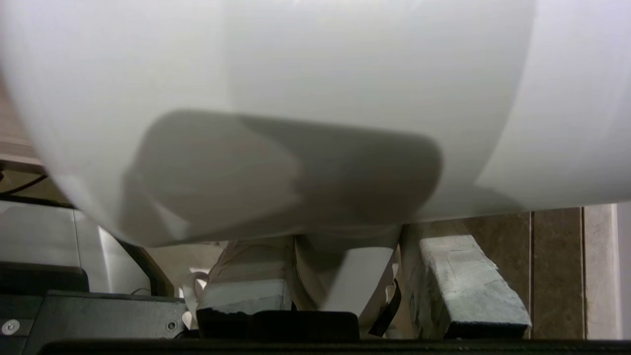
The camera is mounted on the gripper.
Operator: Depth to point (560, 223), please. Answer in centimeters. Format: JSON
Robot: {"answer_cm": 37.5}
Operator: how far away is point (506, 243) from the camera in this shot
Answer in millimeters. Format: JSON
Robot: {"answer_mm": 437}
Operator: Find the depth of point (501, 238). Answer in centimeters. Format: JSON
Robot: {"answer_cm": 44.8}
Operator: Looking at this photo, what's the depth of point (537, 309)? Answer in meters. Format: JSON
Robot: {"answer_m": 0.381}
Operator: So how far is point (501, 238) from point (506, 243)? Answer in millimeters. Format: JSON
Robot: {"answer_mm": 11}
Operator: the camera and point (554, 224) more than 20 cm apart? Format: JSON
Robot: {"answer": true}
